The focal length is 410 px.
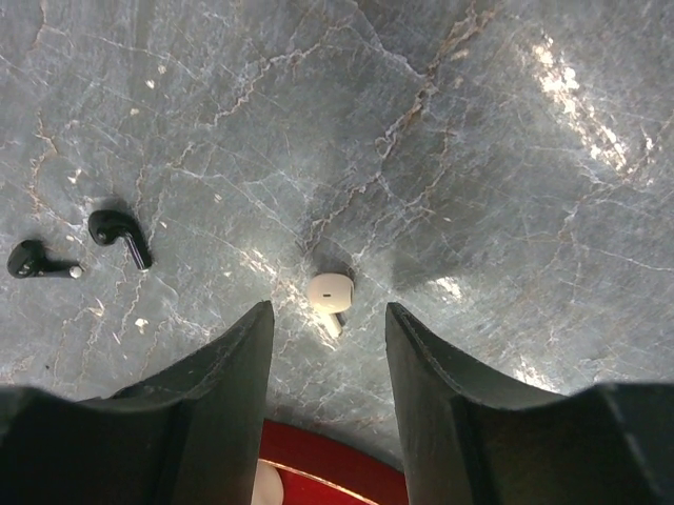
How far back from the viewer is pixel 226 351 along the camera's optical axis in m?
0.10

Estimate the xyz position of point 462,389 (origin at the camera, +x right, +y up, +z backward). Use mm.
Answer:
(22, -24, -72)

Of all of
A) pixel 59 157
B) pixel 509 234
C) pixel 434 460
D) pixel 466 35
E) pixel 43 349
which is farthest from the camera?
pixel 43 349

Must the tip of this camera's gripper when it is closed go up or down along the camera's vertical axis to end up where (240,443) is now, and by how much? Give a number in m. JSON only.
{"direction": "down", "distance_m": 0.022}

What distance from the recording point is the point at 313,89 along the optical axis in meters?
0.13

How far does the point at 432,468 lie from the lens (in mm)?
80

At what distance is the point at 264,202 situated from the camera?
153 mm

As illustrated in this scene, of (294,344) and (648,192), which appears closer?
(648,192)

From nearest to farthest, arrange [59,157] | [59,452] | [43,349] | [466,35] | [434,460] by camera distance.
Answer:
1. [59,452]
2. [434,460]
3. [466,35]
4. [59,157]
5. [43,349]

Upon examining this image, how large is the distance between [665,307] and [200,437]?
15.0 centimetres

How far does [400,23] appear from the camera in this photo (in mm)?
115

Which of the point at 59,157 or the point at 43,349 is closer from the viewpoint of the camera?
the point at 59,157

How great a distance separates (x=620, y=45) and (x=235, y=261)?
0.14 metres

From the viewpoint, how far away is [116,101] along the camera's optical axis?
147 millimetres

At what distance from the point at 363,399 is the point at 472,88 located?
14.0cm

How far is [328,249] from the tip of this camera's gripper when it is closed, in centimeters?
2.3

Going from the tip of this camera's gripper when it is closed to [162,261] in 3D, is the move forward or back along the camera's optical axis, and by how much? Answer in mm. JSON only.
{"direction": "forward", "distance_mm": 31}

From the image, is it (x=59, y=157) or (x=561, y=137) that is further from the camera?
(x=59, y=157)

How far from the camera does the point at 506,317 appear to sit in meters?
0.15

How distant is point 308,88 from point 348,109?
0.047ft

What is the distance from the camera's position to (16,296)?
0.22 meters

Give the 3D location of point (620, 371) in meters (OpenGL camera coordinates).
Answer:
(0.107, -0.044, -0.152)

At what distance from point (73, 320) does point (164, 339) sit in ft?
0.18

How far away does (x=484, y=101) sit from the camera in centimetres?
11.9

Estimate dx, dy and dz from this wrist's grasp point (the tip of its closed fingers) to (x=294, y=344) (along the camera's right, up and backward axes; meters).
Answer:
(-0.016, -0.020, -0.036)

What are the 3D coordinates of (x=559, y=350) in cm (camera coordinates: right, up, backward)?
(8.5, -3.7, -15.4)

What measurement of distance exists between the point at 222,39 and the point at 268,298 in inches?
3.89
